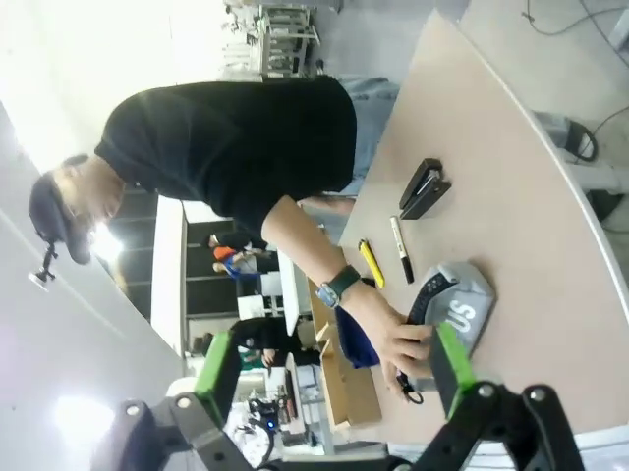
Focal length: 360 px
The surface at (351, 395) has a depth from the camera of 820 mm.
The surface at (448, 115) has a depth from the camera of 472 mm.
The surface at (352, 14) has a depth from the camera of 2601 mm.
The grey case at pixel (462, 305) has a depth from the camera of 424 mm.
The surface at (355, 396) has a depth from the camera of 819 mm.
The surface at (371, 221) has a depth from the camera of 809 mm.
